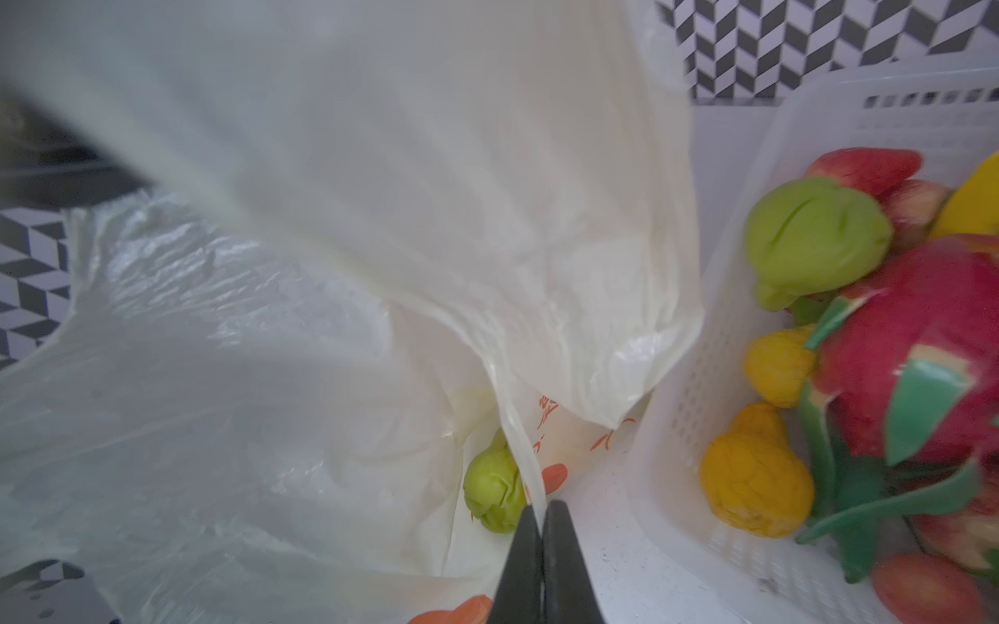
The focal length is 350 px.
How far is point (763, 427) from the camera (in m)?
0.234
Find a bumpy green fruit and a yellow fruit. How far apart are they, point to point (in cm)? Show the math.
Bumpy green fruit: pixel (817, 226), depth ≈ 19.1 cm
Yellow fruit: pixel (778, 365), depth ≈ 23.7 cm
Gap in the image plane ≈ 7.7 cm
Depth gap = 23.7 - 19.1 = 4.6 cm
Straight-line distance = √(gap in the image plane² + depth gap²) = √(7.7² + 4.6²) = 9.0 cm
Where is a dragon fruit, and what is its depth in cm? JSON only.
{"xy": [900, 395], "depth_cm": 16.5}
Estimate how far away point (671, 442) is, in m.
0.208
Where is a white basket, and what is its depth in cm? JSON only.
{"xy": [924, 105], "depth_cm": 23.9}
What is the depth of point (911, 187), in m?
0.251
